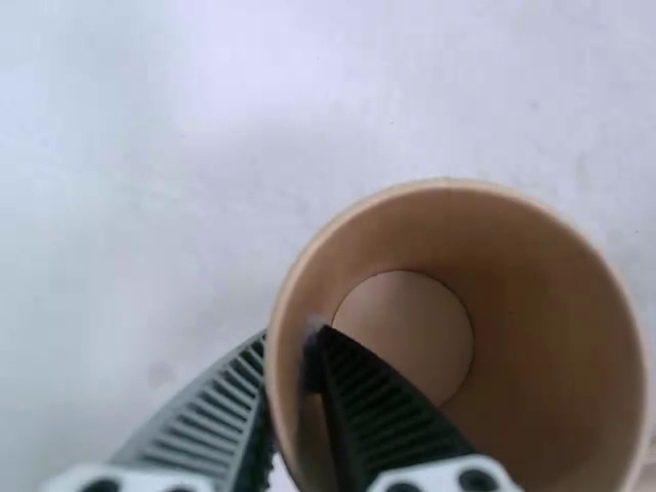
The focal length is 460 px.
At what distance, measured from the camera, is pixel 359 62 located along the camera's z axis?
0.566 feet

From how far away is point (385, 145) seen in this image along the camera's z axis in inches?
6.66

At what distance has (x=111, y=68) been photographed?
0.18 m

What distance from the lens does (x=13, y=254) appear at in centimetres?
18.1

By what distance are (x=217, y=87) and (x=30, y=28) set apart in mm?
85

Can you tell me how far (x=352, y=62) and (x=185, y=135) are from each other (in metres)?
0.07

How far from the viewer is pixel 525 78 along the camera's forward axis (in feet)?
0.54

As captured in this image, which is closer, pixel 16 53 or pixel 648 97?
pixel 648 97

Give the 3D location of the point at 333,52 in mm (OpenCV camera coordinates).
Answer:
(2, -72, 174)

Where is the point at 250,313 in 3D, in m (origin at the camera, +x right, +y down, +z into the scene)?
(-0.029, 0.025, 0.170)

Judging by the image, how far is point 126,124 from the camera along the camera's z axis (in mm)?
181

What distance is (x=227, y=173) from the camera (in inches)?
6.88

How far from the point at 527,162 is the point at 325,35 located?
88mm

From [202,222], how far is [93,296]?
0.05 metres

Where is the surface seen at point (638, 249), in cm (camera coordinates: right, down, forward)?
(10.5, 0.1, 15.7)

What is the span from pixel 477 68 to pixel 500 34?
1.5 centimetres

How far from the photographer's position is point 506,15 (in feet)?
0.55

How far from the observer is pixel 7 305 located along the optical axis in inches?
7.07

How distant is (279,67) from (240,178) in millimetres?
45
